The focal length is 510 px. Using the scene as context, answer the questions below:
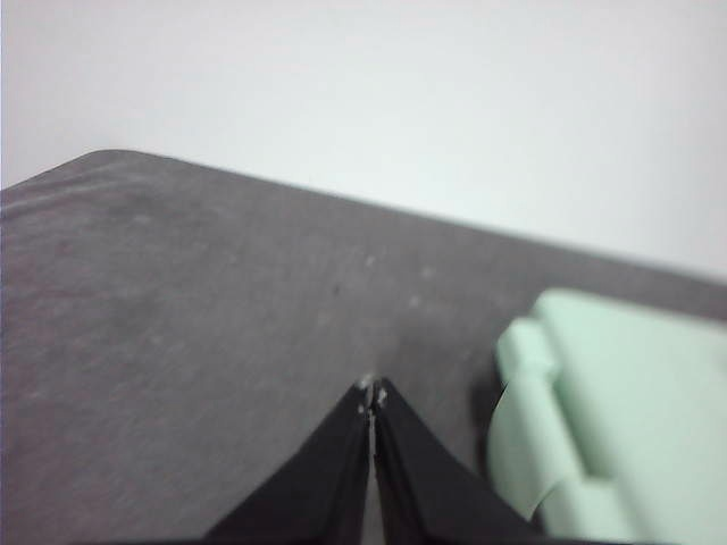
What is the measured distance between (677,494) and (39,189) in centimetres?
59.0

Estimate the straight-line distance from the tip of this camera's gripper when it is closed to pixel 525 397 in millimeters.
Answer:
165

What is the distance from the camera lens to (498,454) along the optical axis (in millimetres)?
296

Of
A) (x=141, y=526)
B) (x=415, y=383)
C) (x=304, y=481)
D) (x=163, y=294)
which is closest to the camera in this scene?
(x=304, y=481)

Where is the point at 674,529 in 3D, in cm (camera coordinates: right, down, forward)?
(10.6, 9.0, 18.1)

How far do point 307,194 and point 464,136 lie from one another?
21.9 cm

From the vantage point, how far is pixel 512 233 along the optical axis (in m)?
0.684

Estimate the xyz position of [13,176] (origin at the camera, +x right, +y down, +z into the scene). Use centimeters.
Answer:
(-49.2, -13.2, 70.9)

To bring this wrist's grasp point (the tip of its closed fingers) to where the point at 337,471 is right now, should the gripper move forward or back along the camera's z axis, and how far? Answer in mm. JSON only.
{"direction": "back", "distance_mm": 42}

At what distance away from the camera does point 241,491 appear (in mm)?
260

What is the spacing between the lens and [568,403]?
0.262 m

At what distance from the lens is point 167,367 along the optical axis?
329 millimetres

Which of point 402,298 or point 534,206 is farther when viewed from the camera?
point 534,206

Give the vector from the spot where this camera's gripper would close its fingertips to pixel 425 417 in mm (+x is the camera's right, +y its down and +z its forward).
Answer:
(33, 64, 211)

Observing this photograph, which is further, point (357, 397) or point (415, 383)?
point (415, 383)

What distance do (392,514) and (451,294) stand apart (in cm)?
40.8

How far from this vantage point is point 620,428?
0.227 meters

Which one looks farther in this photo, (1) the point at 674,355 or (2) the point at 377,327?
(2) the point at 377,327

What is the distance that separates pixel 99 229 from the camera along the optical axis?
474 millimetres

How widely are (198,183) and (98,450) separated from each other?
0.420m

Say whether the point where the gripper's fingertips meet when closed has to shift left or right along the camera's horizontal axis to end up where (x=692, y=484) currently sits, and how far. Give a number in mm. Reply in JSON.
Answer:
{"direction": "right", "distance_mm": 123}

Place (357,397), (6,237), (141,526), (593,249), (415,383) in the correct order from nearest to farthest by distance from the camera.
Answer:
(357,397), (141,526), (415,383), (6,237), (593,249)

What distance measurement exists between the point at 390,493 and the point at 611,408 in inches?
7.13

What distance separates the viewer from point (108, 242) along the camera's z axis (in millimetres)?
456

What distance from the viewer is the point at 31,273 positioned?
39.3 centimetres

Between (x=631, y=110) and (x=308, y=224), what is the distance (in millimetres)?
439

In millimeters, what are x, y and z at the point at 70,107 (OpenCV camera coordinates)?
(-384, -211, 661)
